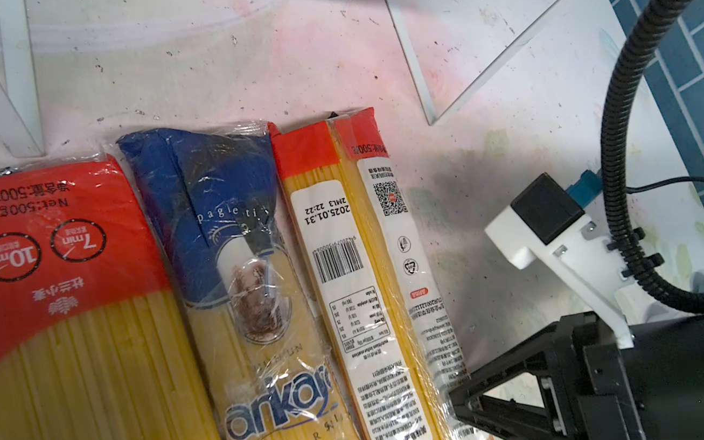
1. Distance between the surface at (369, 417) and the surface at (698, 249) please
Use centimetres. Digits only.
51.7
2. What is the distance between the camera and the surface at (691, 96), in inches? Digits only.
21.1
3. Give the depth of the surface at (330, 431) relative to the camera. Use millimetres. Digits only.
189
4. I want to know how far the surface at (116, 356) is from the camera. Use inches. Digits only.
6.7
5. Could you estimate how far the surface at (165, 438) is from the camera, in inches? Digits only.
6.6
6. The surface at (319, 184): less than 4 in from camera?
No.
